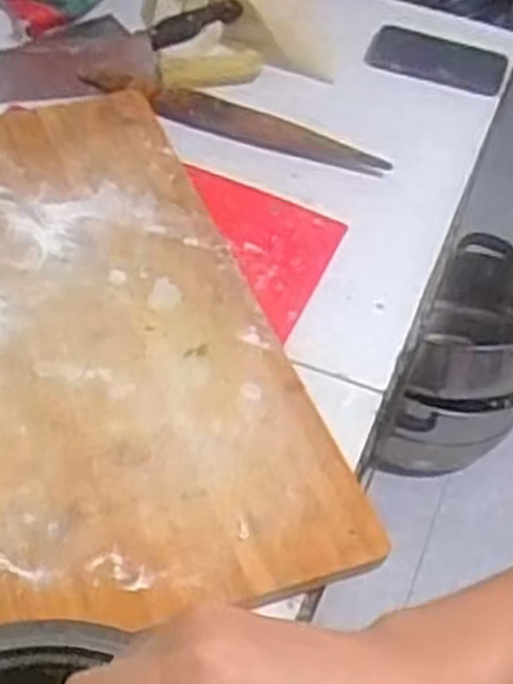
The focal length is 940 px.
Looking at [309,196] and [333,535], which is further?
[309,196]

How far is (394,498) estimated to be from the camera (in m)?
1.618

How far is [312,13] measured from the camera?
117.0 cm

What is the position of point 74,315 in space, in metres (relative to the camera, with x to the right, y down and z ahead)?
(-0.155, -0.022, 0.801)

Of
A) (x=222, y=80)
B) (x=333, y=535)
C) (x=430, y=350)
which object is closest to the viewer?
(x=333, y=535)

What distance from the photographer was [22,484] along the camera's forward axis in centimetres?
67.8

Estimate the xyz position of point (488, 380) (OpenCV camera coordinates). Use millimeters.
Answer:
(344, 61, 1463)

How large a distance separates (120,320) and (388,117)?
17.34 inches

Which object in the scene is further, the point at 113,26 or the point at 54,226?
the point at 113,26

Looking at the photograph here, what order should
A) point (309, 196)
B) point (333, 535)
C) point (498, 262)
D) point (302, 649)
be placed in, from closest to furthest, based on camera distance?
point (302, 649), point (333, 535), point (309, 196), point (498, 262)

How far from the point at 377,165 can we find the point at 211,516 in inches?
19.13

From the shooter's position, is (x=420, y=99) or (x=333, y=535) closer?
(x=333, y=535)

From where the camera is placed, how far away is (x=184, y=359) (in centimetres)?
78.1

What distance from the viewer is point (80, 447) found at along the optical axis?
2.321 ft

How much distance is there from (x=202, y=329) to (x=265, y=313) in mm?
70

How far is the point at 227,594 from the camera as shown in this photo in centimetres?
63.6

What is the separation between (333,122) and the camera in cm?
105.6

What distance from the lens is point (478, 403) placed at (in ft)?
4.899

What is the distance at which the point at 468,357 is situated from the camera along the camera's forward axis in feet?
4.682

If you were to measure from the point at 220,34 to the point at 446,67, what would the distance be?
261mm

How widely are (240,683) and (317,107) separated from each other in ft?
2.864

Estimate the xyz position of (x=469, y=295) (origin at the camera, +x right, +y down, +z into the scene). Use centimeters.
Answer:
(37.0, -7.6, 173.7)

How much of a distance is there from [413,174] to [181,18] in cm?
34.6
